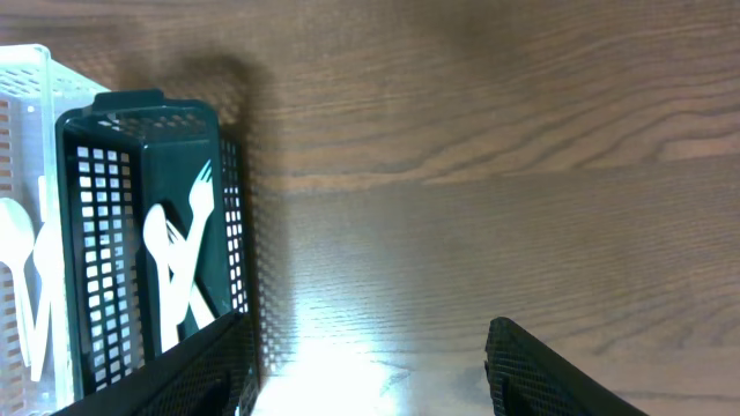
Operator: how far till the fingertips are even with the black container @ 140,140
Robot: 273 millimeters.
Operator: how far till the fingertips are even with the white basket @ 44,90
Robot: 222 millimeters.
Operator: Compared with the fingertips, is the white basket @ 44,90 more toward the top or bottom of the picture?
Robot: Top.
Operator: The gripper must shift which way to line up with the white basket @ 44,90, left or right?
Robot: Left.
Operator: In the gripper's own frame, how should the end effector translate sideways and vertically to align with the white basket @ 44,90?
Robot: Left 248 millimeters, up 34 millimeters.
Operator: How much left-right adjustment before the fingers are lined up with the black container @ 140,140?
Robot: Left 216 millimeters.
